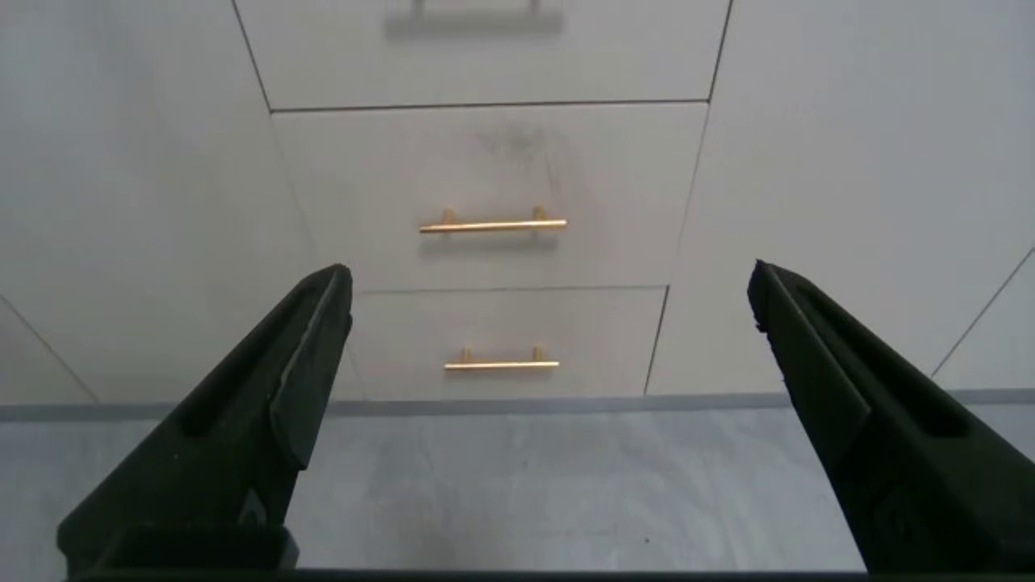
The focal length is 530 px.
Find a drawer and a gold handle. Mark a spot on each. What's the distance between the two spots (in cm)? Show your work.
Drawer: pixel (350, 54), depth ≈ 44.9 cm
Gold handle: pixel (540, 223), depth ≈ 55.4 cm
Gap across the image ≈ 21.4 cm
Depth gap = 55.4 − 44.9 = 10.5 cm
Total distance = √(gap across the image² + depth gap²) = √(21.4² + 10.5²) = 23.8 cm
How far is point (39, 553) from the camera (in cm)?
73.6
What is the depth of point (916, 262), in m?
0.633
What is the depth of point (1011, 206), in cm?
57.8
